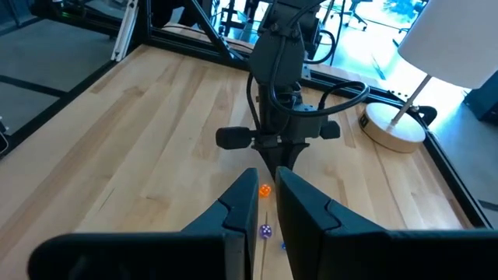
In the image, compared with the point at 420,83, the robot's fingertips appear lower.
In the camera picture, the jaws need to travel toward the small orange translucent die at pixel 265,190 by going down.
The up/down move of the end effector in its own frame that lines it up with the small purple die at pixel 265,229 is 17.3cm down.
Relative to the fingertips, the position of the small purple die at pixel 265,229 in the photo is lower.
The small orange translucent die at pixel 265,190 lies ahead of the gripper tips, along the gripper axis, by 23.8cm.
